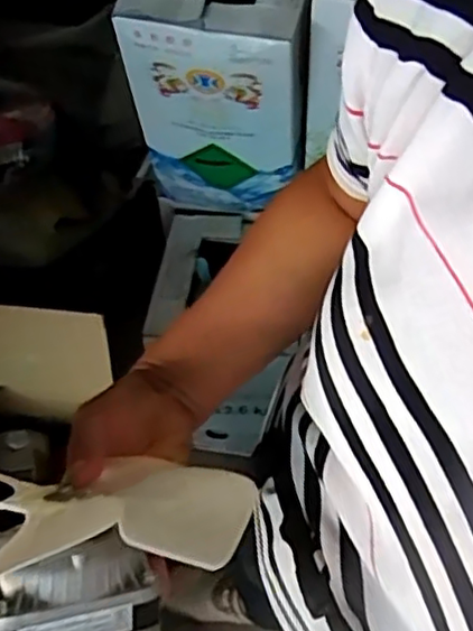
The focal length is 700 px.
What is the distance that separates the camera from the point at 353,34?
272 millimetres

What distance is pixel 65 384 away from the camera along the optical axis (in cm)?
98.5

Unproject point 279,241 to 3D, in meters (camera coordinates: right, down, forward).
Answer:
(0.030, -0.051, 0.474)

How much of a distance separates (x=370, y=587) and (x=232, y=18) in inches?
29.53

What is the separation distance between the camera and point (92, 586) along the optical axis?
0.35 meters

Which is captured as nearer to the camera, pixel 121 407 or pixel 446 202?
pixel 446 202

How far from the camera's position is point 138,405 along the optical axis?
469 mm

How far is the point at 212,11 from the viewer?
89.2 cm

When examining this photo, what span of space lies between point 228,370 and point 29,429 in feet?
2.27

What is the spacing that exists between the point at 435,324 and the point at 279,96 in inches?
30.19

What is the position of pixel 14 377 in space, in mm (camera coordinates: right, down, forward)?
(-294, 77, 997)

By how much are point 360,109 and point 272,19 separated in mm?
658

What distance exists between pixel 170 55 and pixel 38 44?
2.398 ft

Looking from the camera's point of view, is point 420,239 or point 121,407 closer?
point 420,239

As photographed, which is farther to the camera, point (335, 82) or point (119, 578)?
point (335, 82)

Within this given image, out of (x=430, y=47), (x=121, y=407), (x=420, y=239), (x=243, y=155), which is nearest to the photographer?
(x=430, y=47)

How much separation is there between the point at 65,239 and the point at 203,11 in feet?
1.94

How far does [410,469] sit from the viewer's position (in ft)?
0.94

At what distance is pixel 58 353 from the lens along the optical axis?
95.8cm

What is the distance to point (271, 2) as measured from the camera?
89.4cm

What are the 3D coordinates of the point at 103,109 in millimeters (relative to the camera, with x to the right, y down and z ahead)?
(-274, -429, 1453)

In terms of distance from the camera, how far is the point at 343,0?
2.791 ft

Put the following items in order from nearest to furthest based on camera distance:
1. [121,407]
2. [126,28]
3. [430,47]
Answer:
[430,47], [121,407], [126,28]
